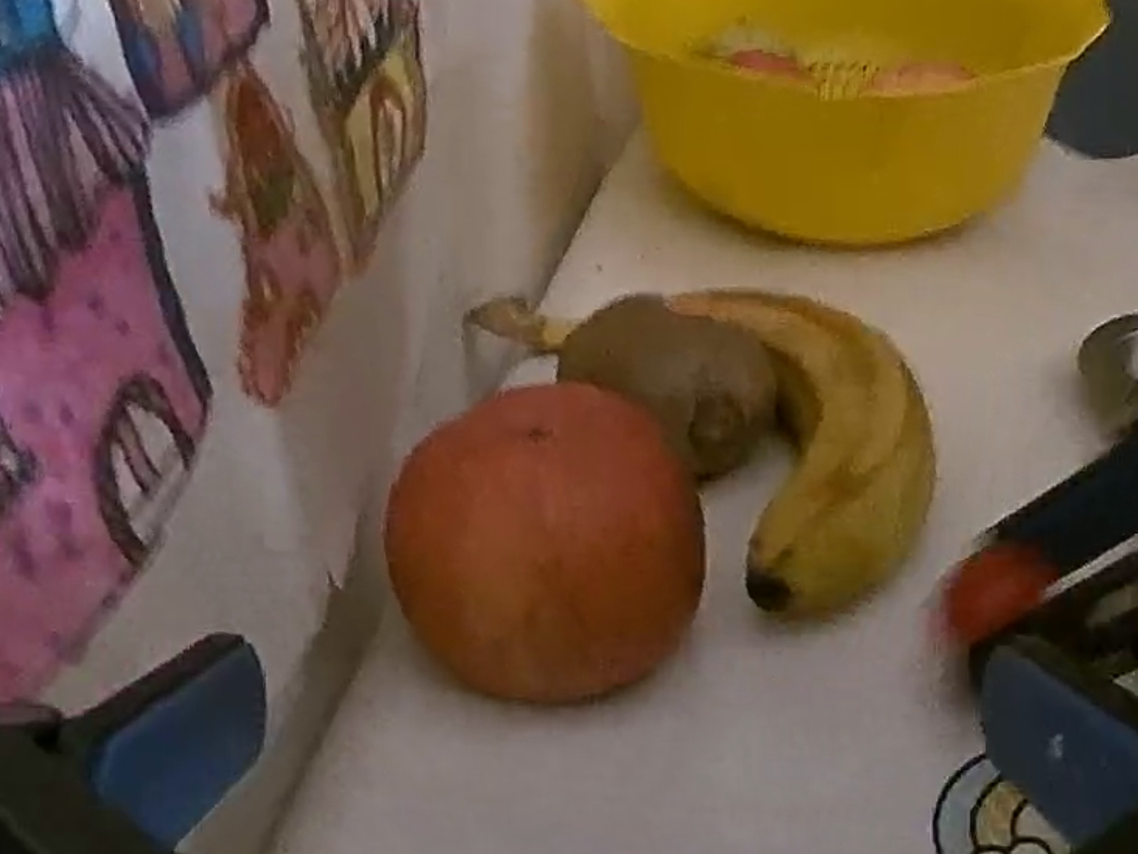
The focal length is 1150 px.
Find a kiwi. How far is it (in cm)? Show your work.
Pixel: (703, 380)
Endpoints: (596, 314), (764, 433)
Size in the image = √((764 − 596)² + (433 − 314)²) = 206 px
Actual size ≈ 5.5 cm
Distance = focal length × actual size ÷ size in the image = 1150 × 5.5 ÷ 206 = 30.7 cm
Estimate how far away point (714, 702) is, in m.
0.236
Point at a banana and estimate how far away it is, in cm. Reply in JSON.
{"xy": [841, 528], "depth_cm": 25.2}
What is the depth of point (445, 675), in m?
0.243
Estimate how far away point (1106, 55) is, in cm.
180.3
